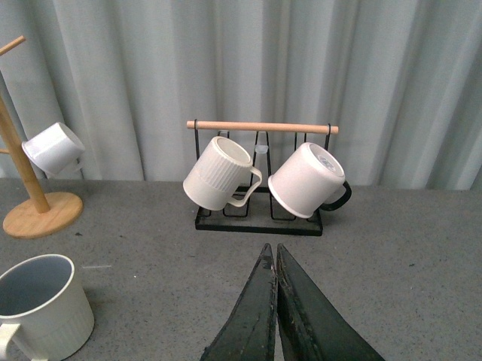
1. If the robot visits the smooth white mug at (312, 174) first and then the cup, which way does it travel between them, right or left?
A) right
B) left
B
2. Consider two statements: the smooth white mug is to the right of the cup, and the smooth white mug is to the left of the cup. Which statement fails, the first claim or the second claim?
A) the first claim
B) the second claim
B
